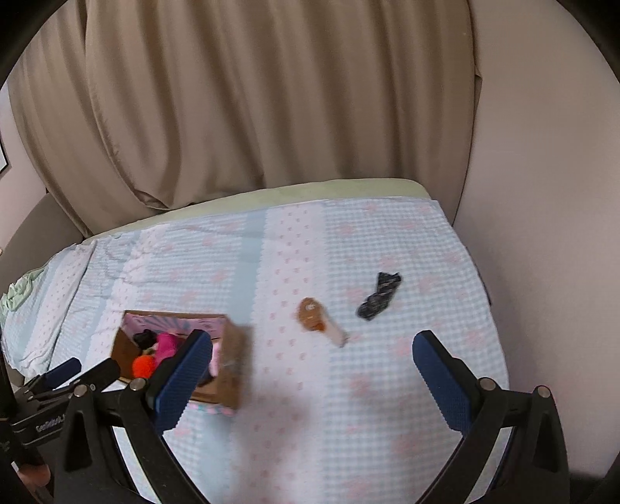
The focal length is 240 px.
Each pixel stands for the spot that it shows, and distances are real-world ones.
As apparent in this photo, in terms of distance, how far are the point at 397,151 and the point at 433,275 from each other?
490 mm

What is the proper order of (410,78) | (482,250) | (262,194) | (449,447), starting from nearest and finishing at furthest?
(449,447)
(410,78)
(482,250)
(262,194)

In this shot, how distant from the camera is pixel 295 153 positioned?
0.77 metres

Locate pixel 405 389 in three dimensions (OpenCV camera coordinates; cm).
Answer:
(16.9, 22.3, 36.6)

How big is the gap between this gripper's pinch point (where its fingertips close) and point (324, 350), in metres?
0.34

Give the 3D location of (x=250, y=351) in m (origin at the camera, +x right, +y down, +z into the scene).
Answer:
(-0.126, 0.180, 0.465)

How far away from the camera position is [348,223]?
2.142 ft

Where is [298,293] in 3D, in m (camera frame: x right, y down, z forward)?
(-0.029, 0.064, 0.538)

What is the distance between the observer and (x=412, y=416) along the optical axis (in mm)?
329

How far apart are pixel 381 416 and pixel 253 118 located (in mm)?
851

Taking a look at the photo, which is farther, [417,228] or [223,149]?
[223,149]

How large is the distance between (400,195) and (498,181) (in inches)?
13.13

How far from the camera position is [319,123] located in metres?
0.66

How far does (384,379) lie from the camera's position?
1.267 ft

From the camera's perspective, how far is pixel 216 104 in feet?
1.89

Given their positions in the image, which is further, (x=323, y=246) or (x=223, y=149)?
(x=223, y=149)

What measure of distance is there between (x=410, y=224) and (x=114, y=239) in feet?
4.09

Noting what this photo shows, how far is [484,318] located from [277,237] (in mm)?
568

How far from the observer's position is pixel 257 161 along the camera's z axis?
2.660 feet

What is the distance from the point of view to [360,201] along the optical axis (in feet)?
2.32

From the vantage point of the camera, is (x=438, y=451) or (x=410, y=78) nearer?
(x=438, y=451)

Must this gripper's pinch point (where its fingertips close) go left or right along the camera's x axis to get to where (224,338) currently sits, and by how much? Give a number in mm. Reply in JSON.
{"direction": "left", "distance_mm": 156}

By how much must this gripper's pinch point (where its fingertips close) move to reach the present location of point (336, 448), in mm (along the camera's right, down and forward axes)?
(42, 278, 190)

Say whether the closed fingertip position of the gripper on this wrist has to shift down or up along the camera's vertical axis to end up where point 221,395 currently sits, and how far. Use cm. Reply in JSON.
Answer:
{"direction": "down", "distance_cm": 18.2}

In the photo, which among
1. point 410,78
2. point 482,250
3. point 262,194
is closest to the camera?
point 410,78

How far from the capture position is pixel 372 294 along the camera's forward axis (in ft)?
1.66

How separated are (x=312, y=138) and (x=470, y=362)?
0.77 meters
